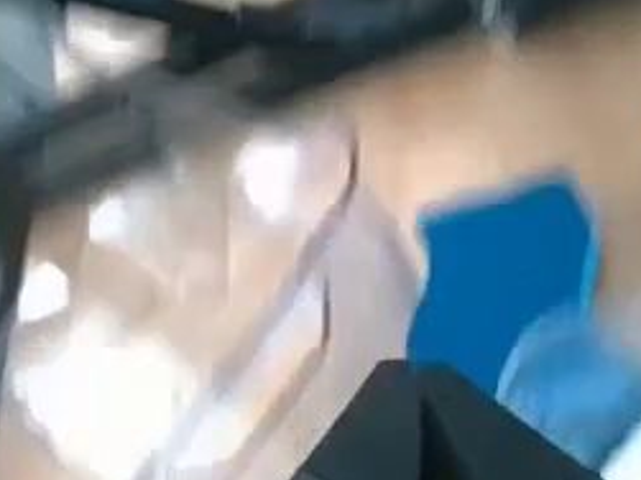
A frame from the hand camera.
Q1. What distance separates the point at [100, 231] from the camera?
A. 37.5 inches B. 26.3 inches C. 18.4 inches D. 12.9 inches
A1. C

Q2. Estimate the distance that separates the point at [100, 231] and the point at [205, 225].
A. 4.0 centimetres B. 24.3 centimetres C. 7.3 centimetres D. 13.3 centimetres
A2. C

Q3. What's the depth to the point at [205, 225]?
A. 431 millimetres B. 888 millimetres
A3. A

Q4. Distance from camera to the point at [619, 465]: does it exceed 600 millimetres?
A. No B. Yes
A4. A

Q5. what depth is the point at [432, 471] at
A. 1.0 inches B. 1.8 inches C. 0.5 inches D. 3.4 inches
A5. D

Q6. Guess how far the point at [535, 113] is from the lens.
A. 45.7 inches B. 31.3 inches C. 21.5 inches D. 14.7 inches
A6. D

